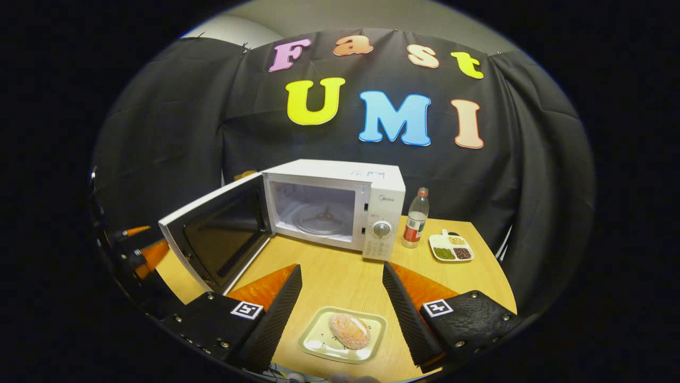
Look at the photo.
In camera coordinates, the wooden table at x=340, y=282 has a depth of 36.6 centimeters.
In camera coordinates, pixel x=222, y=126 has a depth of 79.5 centimeters.
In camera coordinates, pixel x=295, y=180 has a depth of 44.2 centimeters.
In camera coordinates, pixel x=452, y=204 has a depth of 71.9 centimeters.
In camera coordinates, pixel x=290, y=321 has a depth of 24.4 centimeters.
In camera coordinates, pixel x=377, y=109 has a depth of 71.7 centimeters.
